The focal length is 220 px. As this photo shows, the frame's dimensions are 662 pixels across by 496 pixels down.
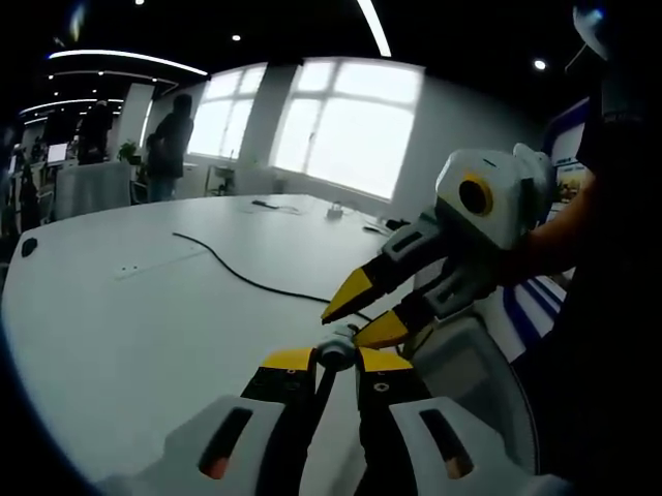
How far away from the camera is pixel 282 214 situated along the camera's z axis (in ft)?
3.972

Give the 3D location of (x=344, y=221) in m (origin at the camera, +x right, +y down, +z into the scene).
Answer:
(0.069, -0.199, 1.496)

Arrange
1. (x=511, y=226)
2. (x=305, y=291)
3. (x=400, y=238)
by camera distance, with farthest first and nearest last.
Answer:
1. (x=305, y=291)
2. (x=400, y=238)
3. (x=511, y=226)

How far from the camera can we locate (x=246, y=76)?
2792 mm

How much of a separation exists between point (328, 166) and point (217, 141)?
7.928ft

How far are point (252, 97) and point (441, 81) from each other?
2.871 metres

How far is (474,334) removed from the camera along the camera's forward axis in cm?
27.0

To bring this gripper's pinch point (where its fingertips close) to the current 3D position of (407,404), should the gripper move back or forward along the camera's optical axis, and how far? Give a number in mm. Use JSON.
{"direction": "back", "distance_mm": 56}

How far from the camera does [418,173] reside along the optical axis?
2.141 meters

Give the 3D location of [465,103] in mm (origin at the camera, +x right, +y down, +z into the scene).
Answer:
(1462, -1639, 1705)

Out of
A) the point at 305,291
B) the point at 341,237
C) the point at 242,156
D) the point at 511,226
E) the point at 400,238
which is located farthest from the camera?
the point at 242,156

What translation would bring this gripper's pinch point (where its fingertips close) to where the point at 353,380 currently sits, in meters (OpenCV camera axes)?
(0.027, 0.156, 0.199)

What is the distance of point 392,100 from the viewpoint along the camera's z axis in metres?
2.070

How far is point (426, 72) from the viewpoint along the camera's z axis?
1.786 m

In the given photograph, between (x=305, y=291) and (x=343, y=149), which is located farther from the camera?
(x=343, y=149)

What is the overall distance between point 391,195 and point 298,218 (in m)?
1.456

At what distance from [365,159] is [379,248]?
1651mm

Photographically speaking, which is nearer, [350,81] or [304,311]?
[304,311]

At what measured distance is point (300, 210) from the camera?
1465 mm

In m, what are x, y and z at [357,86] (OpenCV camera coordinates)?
(0.283, -2.075, 2.187)

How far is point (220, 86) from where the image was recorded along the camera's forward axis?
306.5 centimetres

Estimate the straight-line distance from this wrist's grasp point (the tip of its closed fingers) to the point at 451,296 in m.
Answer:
0.090

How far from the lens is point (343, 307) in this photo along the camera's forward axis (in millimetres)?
167

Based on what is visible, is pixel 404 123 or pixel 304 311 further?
pixel 404 123

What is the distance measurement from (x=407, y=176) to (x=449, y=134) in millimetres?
701

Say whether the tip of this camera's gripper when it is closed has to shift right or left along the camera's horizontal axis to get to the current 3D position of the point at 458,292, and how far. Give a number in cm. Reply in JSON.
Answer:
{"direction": "right", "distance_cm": 8.8}

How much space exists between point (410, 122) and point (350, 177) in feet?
3.221
